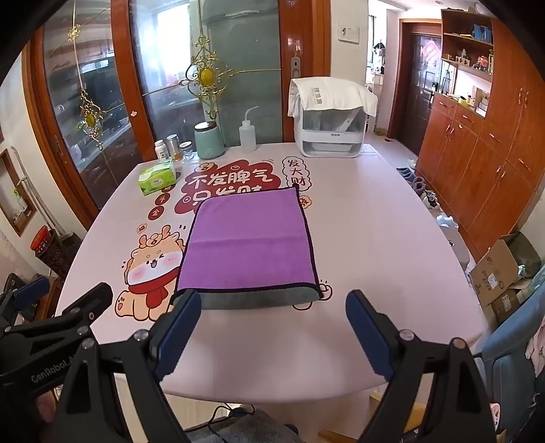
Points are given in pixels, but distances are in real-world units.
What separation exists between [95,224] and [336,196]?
2.743 ft

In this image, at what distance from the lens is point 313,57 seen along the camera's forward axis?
57.0 centimetres

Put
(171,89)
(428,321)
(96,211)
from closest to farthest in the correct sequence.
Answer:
1. (428,321)
2. (171,89)
3. (96,211)

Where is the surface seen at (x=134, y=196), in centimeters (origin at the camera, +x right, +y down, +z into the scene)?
(-51.8, -14.2, 64.5)

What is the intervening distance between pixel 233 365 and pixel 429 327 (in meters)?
0.387

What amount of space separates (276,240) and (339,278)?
16.5 cm

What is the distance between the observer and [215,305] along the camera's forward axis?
1.202 feet

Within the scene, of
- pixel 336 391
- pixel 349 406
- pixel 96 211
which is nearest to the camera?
pixel 336 391

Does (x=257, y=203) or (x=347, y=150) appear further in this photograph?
(x=347, y=150)

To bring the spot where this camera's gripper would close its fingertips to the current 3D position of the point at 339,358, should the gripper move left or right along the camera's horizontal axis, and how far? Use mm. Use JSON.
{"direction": "right", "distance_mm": 112}

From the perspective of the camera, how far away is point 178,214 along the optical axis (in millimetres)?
559

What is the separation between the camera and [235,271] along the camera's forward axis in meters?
0.421

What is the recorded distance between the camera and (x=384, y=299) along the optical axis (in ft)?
1.191

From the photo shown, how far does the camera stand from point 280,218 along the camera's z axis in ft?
1.703

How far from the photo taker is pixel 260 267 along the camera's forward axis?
1.402 feet

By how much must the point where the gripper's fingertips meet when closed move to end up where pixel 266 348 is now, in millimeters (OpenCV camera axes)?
(-13, 159, 190)

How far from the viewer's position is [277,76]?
65.8 centimetres

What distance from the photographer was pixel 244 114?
78.4 cm

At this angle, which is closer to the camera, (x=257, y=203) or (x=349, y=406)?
(x=257, y=203)

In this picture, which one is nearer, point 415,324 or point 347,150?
point 415,324

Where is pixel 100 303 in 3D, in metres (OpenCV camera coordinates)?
(-0.119, 0.047, 0.101)

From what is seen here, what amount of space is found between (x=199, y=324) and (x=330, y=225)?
373mm

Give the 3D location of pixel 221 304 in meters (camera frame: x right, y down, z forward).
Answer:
(-0.097, 0.131, 0.367)

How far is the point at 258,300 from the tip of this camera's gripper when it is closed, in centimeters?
26.0

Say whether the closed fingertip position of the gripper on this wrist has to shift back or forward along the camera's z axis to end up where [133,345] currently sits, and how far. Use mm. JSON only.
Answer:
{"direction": "back", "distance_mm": 65}

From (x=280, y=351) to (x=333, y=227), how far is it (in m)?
0.317

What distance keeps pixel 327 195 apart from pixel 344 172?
0.511 ft
